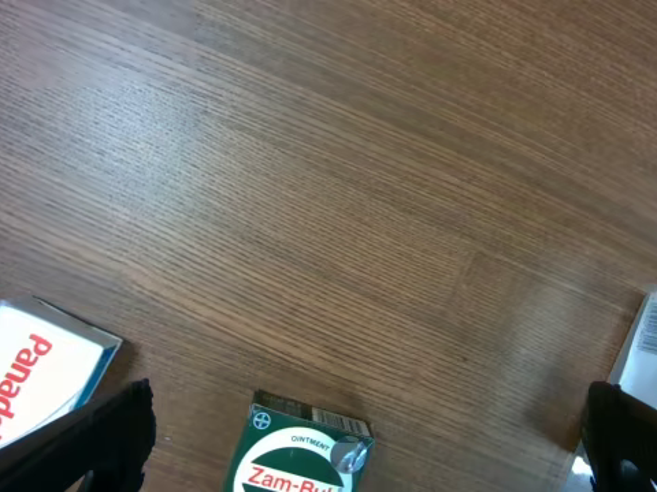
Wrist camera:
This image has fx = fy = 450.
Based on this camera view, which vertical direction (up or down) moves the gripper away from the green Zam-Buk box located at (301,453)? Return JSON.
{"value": "up"}

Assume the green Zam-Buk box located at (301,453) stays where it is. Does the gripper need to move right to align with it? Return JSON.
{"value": false}

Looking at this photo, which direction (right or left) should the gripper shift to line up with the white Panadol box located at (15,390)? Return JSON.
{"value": "left"}

